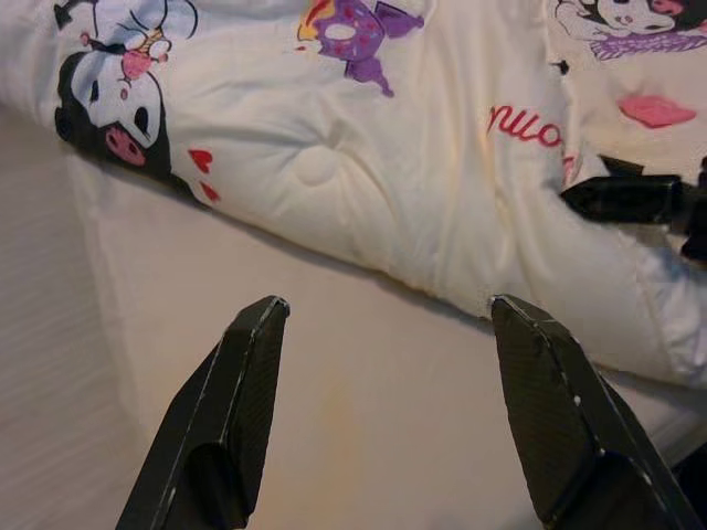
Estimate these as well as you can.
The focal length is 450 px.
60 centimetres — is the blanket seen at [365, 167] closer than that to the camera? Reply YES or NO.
YES
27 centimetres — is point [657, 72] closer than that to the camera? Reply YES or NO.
NO
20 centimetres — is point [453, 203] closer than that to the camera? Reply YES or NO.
NO
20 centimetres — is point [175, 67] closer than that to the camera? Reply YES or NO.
NO
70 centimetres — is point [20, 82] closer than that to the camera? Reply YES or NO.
YES
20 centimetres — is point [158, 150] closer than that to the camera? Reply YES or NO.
NO
